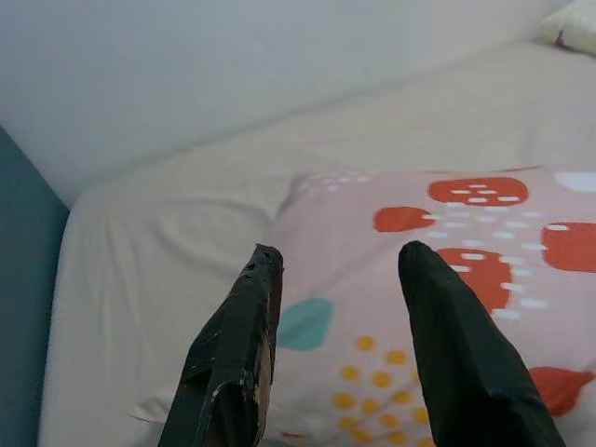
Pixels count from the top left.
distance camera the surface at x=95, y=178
approx. 0.847 m
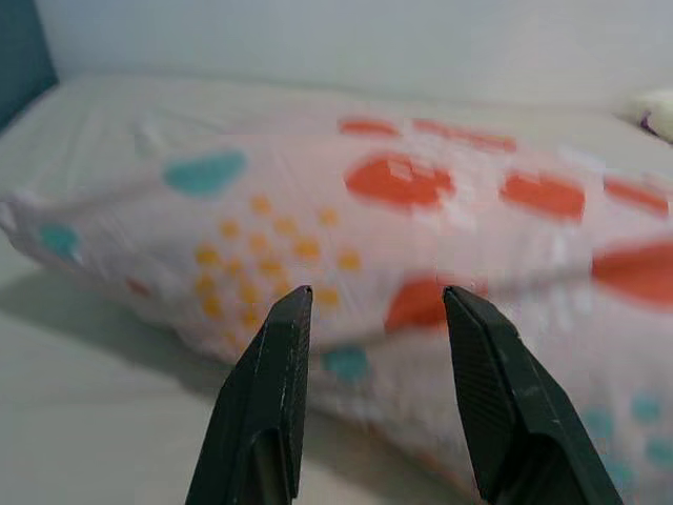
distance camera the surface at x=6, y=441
approx. 0.296 m
